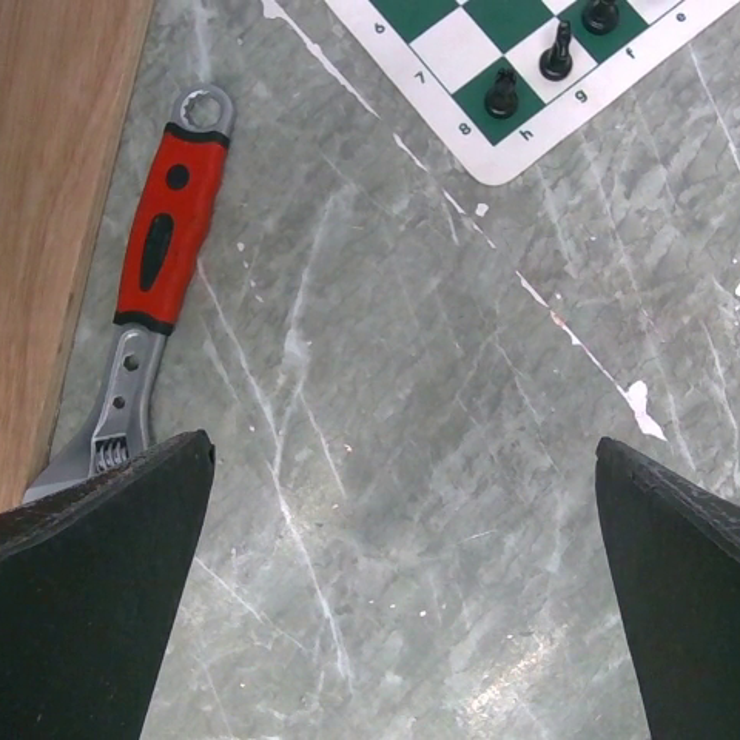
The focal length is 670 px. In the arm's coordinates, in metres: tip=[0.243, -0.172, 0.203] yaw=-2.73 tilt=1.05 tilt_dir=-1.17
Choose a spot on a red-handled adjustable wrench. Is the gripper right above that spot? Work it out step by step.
Red-handled adjustable wrench: at (173, 215)
Going straight down, the gripper lands at: (413, 470)
Offset right in the image ≈ -0.123 m
Offset up in the image ≈ 0.127 m
Image right, in the arm's axes = (cos(yaw), sin(yaw)) = (cos(-2.73), sin(-2.73)) = (-0.916, -0.400)
Image up, in the arm's axes = (-sin(yaw), cos(yaw)) = (0.400, -0.916)
Move = offset right * image right + offset up * image up = -0.123 * (-0.916, -0.400) + 0.127 * (0.400, -0.916) = (0.163, -0.067) m
Target = tip + move = (0.243, -0.172) + (0.163, -0.067) = (0.406, -0.239) m
Length of the move = sqrt(0.163^2 + (-0.067)^2) = 0.176 m
Lined up (within 0.02 m)? 0.176 >= 0.02, so no
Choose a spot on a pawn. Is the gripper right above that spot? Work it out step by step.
Pawn: at (500, 99)
Going straight down, the gripper lands at: (413, 470)
Offset right in the image ≈ 0.045 m
Offset up in the image ≈ 0.194 m
Image right, in the arm's axes = (cos(yaw), sin(yaw)) = (cos(-2.73), sin(-2.73)) = (-0.916, -0.400)
Image up, in the arm's axes = (-sin(yaw), cos(yaw)) = (0.400, -0.916)
Move = offset right * image right + offset up * image up = 0.045 * (-0.916, -0.400) + 0.194 * (0.400, -0.916) = (0.036, -0.196) m
Target = tip + move = (0.243, -0.172) + (0.036, -0.196) = (0.279, -0.368) m
Length of the move = sqrt(0.036^2 + (-0.196)^2) = 0.199 m
Lined up (within 0.02 m)? 0.199 >= 0.02, so no
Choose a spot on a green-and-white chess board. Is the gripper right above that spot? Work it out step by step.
Green-and-white chess board: at (441, 45)
Going straight down, the gripper lands at: (413, 470)
Offset right in the image ≈ 0.013 m
Offset up in the image ≈ 0.228 m
Image right, in the arm's axes = (cos(yaw), sin(yaw)) = (cos(-2.73), sin(-2.73)) = (-0.916, -0.400)
Image up, in the arm's axes = (-sin(yaw), cos(yaw)) = (0.400, -0.916)
Move = offset right * image right + offset up * image up = 0.013 * (-0.916, -0.400) + 0.228 * (0.400, -0.916) = (0.079, -0.214) m
Target = tip + move = (0.243, -0.172) + (0.079, -0.214) = (0.322, -0.386) m
Length of the move = sqrt(0.079^2 + (-0.214)^2) = 0.228 m
Lined up (within 0.02 m)? 0.228 >= 0.02, so no
